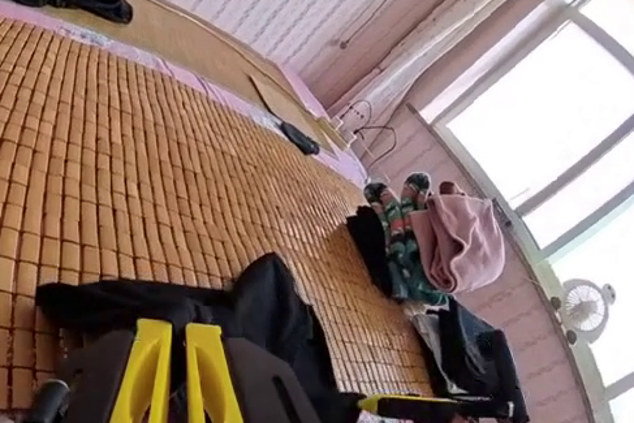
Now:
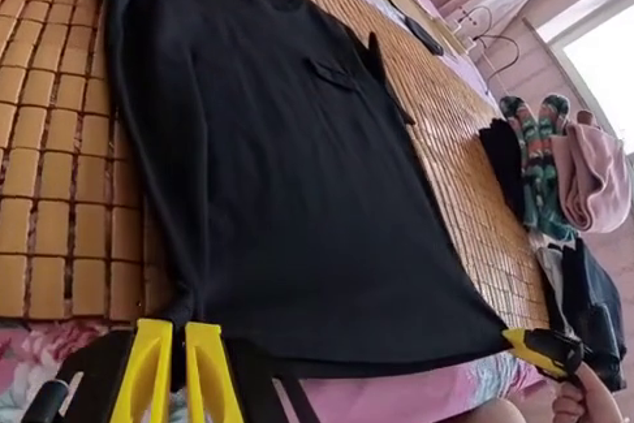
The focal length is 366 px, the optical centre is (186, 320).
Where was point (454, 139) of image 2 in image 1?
[316, 234]
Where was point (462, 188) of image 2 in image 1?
[319, 277]
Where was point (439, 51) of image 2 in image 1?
[314, 150]
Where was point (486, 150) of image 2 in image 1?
[352, 236]
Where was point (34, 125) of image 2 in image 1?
out of view
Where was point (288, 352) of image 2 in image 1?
out of view
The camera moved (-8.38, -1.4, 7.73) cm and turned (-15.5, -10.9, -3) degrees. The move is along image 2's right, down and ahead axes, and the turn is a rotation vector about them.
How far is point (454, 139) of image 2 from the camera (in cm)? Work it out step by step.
Same point in image 1: (316, 234)
Lens distortion: too large to triangulate
Depth ≈ 53.3 cm
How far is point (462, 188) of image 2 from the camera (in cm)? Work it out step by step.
Same point in image 1: (319, 277)
Lens distortion: too large to triangulate
Depth ≈ 47.6 cm
